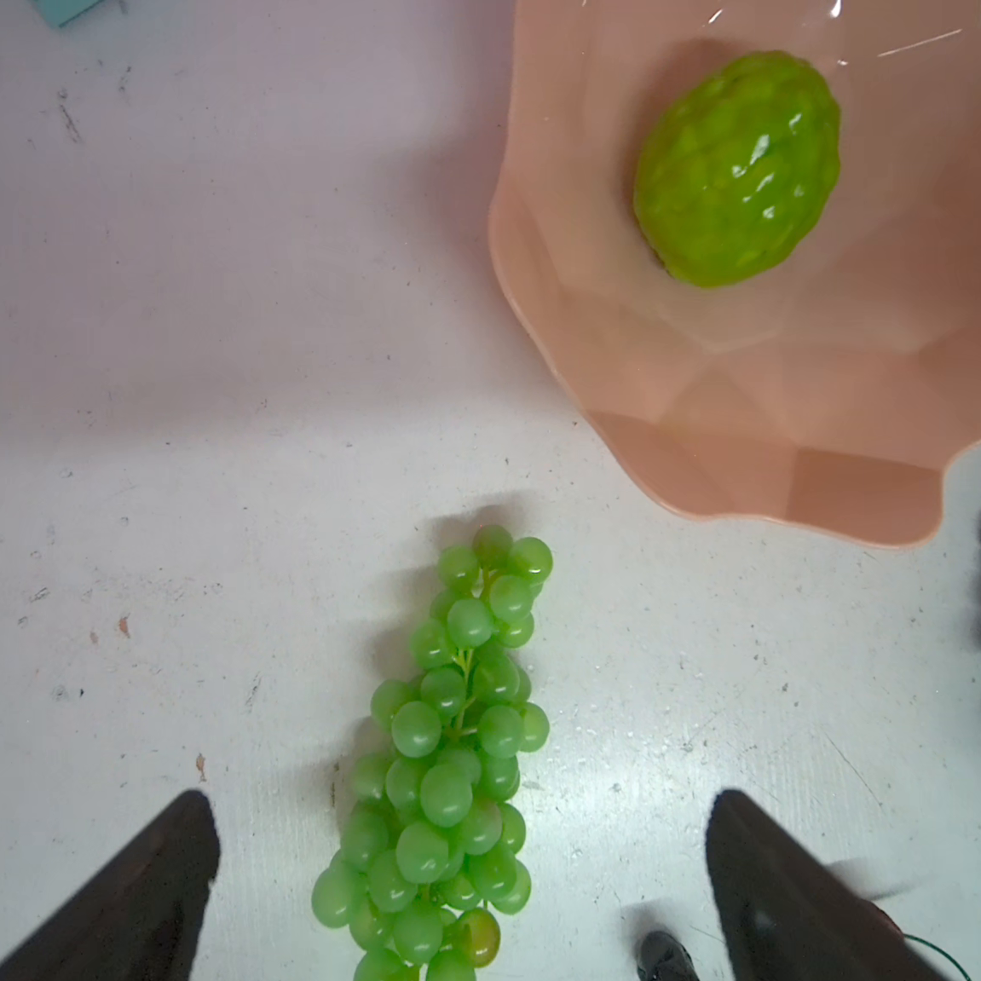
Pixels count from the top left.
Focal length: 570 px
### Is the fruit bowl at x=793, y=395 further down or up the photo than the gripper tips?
up

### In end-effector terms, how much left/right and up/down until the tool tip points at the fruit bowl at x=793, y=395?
right 15.6 centimetres and up 1.2 centimetres

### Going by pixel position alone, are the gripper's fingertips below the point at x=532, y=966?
no

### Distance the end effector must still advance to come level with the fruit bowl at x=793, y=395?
~19.0 centimetres

